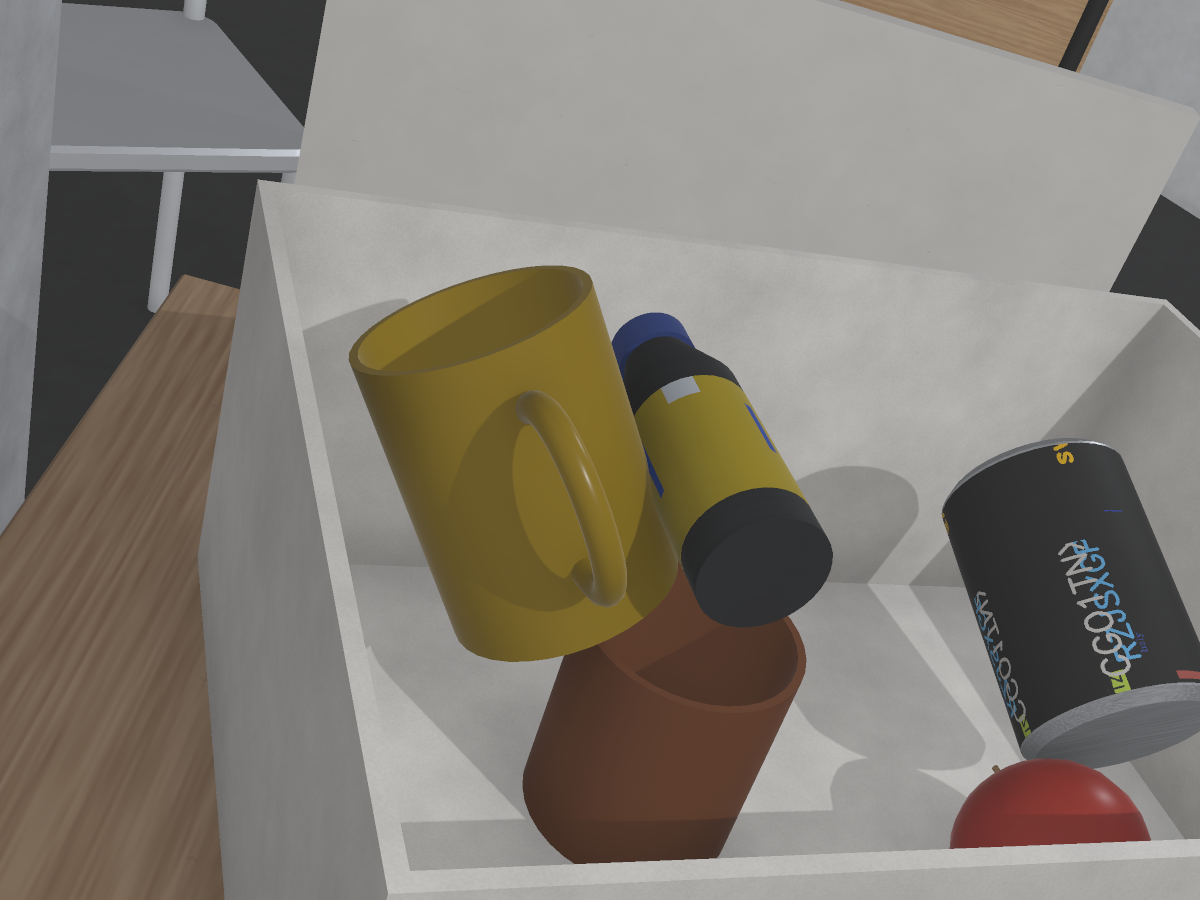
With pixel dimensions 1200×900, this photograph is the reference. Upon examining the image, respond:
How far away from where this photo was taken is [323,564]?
1.164 feet

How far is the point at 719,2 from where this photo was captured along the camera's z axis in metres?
1.036

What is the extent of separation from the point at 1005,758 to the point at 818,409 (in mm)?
169

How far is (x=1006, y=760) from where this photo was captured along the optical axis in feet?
2.052

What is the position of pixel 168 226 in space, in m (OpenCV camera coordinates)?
(-0.627, -0.325, 2.126)

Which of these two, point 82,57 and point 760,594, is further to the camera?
point 82,57

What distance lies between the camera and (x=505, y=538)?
0.449 metres

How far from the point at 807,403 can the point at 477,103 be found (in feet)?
1.797

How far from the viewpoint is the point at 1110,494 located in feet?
1.810

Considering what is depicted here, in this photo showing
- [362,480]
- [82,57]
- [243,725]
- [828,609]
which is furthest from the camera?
[82,57]

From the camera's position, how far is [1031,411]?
2.183 ft

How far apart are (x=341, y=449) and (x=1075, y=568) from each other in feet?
0.925

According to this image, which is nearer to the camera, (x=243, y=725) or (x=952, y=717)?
(x=243, y=725)

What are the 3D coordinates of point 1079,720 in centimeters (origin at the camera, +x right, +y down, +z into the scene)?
(16.9, 9.5, 51.5)

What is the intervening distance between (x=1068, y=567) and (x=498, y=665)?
0.223 m

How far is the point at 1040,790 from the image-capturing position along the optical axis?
0.512 m

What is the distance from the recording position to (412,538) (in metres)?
0.614
